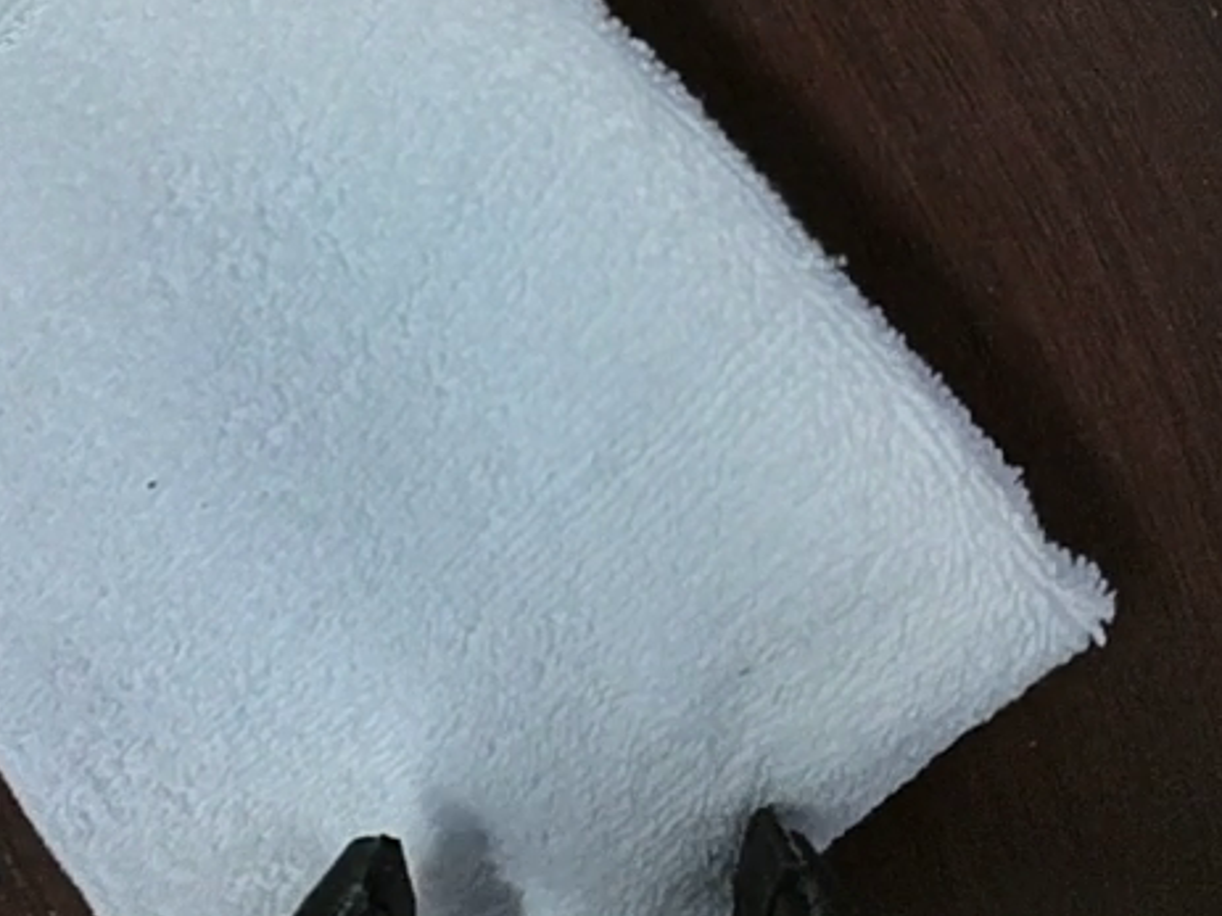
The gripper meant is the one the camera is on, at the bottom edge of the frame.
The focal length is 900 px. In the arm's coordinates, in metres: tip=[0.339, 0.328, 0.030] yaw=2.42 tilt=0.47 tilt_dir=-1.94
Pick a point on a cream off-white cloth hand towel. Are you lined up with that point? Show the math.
Cream off-white cloth hand towel: pixel (352, 421)
Where the gripper would land: (585, 856)
Gap right in the image ≈ -0.026 m
Gap up in the image ≈ 0.053 m
Image right, in the arm's axes = (cos(yaw), sin(yaw)) = (cos(2.42), sin(2.42)) = (-0.751, 0.661)
Image up, in the arm's axes = (-sin(yaw), cos(yaw)) = (-0.661, -0.751)
Move = gap right * image right + gap up * image up = -0.026 * (-0.751, 0.661) + 0.053 * (-0.661, -0.751) = (-0.016, -0.057) m
Target = tip + move = (0.339, 0.328) + (-0.016, -0.057) = (0.323, 0.271) m
Length of the move = sqrt((-0.016)^2 + (-0.057)^2) = 0.059 m
Lined up (within 0.02 m)? 0.059 >= 0.02, so no
